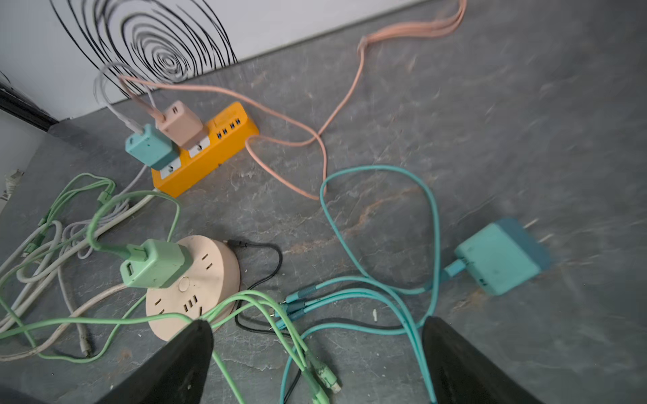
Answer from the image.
If you measured from the camera, would the surface at 99,226 or the table seen at 525,122 be closer?
table seen at 525,122
If you measured from the camera, would the surface at 63,334 or the surface at 499,53 be closer?
surface at 499,53
If you measured from the camera, would the surface at 118,89 or the surface at 113,224 be closer?
surface at 113,224
If you measured from the camera, would the surface at 547,177 or the surface at 191,165 be closer?
surface at 547,177
Measure how far the table seen at 525,122 and the surface at 99,226 are from each other. Use centimeters. Digits only.
55.9
How far is the surface at 499,53 from the surface at 63,334, in centimeters? Digits only.
64.3
How far does the surface at 191,165 sit from the surface at 547,177, in centimeters? Digits only.
39.3
